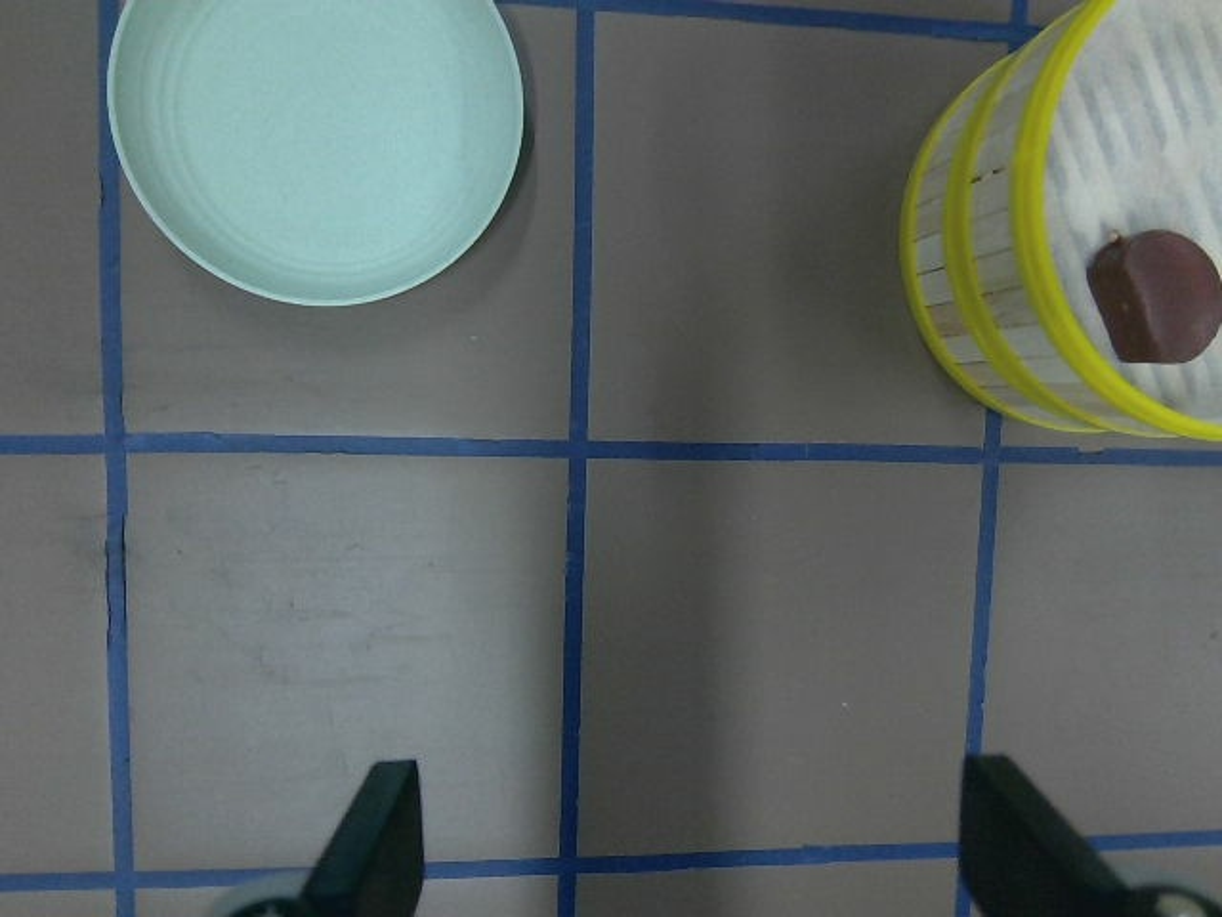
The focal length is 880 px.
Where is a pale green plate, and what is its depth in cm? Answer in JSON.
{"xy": [319, 148], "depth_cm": 45.7}
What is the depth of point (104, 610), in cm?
46.5
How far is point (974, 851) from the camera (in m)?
0.141
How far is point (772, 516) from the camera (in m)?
0.502
